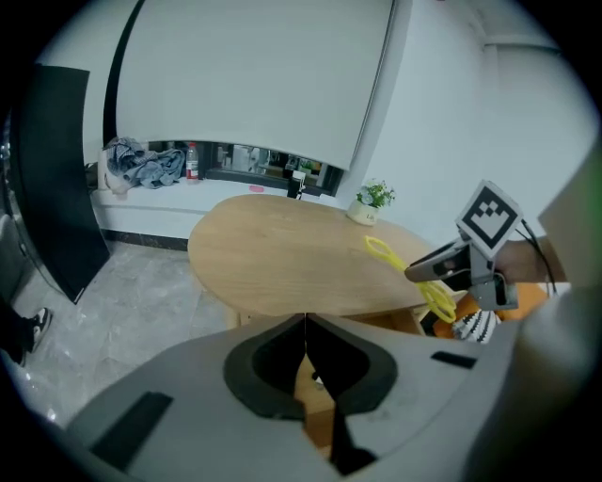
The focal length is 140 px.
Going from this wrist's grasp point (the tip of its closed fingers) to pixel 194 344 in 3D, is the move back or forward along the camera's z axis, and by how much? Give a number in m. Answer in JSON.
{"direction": "back", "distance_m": 0.057}

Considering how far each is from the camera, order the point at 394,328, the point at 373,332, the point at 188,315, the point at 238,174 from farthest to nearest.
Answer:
the point at 238,174, the point at 188,315, the point at 394,328, the point at 373,332

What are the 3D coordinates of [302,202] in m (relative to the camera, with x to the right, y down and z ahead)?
(0.003, -0.156, 0.560)

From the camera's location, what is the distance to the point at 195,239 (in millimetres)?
226

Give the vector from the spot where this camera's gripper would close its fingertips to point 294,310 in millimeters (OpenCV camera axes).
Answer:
(-17, 35, 61)

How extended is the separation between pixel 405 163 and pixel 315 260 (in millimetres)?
834

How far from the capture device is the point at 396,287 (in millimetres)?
255

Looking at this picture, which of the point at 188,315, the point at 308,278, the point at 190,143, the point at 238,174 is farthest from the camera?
the point at 238,174

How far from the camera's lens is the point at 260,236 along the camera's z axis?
0.949 feet

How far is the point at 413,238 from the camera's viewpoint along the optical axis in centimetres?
60.0

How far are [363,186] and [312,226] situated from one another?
0.790 ft

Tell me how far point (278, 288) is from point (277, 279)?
0.056 ft

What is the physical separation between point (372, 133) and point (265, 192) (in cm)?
68.6

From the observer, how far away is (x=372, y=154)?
2.051ft

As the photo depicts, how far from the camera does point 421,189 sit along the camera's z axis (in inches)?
29.31

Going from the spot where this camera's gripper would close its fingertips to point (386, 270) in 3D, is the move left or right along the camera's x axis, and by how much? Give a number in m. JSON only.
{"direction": "right", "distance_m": 0.189}

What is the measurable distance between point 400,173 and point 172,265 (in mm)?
1401

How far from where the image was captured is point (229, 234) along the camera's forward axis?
26.7cm

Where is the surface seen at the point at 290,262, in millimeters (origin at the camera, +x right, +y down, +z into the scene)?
(-20, 36, 247)

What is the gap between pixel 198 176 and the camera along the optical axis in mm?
664

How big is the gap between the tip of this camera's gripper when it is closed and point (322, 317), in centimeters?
1.7

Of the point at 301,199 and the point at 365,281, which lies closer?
the point at 365,281

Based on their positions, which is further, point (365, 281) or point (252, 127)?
point (252, 127)

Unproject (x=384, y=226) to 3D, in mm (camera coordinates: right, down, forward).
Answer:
(386, -71, 608)

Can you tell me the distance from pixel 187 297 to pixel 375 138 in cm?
121.1

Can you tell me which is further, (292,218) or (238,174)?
(238,174)

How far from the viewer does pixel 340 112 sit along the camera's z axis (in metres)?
0.592
